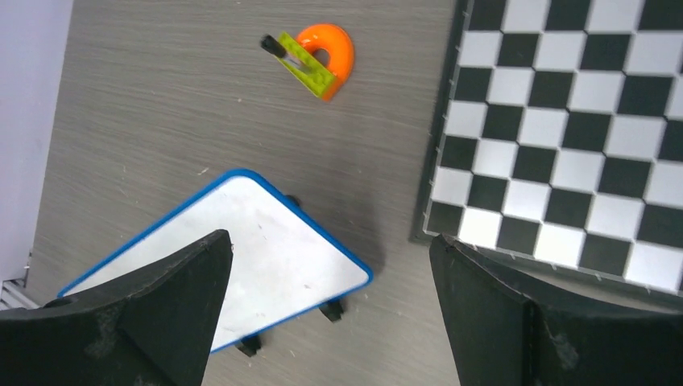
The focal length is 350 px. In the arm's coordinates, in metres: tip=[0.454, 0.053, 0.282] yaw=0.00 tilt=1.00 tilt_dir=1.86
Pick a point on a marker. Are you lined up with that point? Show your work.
Marker: pixel (271, 44)
Where the gripper would land if lowered straight down: (425, 227)
Offset right in the picture ~ -0.105 m
Offset up in the picture ~ 0.160 m
Picture right, in the arm's axes = (cos(yaw), sin(yaw)) = (cos(0.00), sin(0.00)) = (1.000, 0.000)
Picture up, in the arm's axes = (-sin(yaw), cos(yaw)) = (0.000, 1.000)
Move = offset right * picture right + offset up * picture up = -0.105 * (1.000, 0.000) + 0.160 * (0.000, 1.000) = (-0.105, 0.160) m
Target = tip + move = (0.454, 0.053) + (-0.105, 0.160) = (0.349, 0.213) m
Distance to move = sqrt((-0.105)**2 + 0.160**2) = 0.191 m
Lined up (within 0.02 m)? 0.191 >= 0.02, so no
